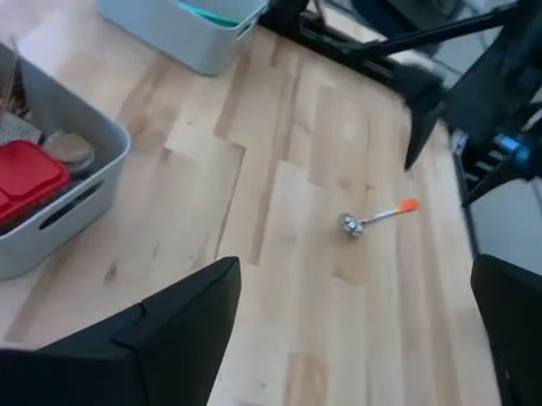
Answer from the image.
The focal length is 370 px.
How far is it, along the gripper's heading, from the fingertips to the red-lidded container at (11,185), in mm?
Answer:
Along the gripper's pointing direction, the red-lidded container at (11,185) lies ahead of the fingertips by 131 millimeters.
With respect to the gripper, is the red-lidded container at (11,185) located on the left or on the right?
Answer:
The red-lidded container at (11,185) is positioned to the gripper's left.
